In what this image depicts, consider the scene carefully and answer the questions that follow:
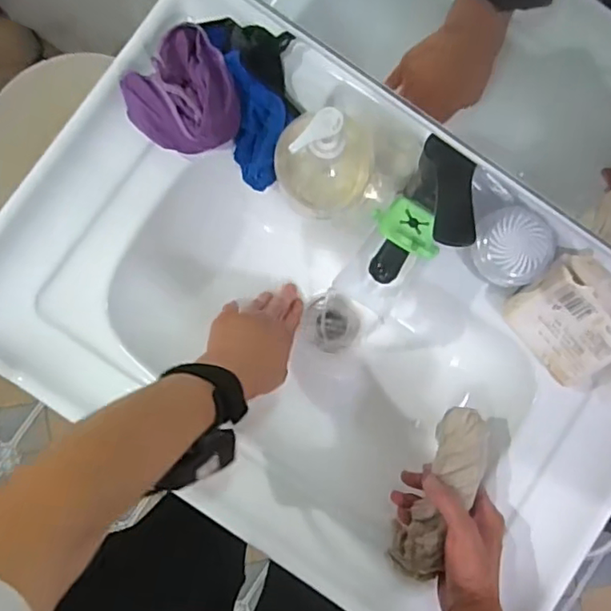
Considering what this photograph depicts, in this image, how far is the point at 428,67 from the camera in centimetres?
57.2

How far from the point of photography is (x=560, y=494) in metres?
0.532

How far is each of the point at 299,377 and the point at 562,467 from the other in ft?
0.893

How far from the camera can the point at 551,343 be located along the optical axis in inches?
20.46

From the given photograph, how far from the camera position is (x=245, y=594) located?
0.804 meters

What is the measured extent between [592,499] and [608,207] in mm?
266

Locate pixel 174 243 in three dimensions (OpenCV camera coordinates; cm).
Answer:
(-13.0, -6.1, 59.4)

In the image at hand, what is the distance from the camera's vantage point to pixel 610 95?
578 millimetres

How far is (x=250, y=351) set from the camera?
0.536m

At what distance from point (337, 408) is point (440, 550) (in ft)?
0.608

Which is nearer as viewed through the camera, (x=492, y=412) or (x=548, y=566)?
(x=548, y=566)

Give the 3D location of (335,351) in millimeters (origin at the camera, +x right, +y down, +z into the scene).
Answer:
(34, 52, 651)

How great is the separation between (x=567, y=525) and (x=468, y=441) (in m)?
0.121

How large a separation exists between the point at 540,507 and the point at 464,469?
0.098 meters

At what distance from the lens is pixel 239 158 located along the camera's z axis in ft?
1.810

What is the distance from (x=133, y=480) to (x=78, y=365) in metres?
0.237

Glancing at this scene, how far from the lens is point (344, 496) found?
0.572 meters

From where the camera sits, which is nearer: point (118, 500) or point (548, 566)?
point (118, 500)

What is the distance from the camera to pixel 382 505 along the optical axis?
0.567 m

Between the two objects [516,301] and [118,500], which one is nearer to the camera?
[118,500]

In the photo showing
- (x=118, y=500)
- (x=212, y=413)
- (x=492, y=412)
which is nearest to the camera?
(x=118, y=500)

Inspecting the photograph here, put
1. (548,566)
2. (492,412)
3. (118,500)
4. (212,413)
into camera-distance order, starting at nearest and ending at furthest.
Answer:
(118,500), (212,413), (548,566), (492,412)

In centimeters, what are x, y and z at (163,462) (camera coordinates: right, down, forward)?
(-8.9, 9.9, 37.4)
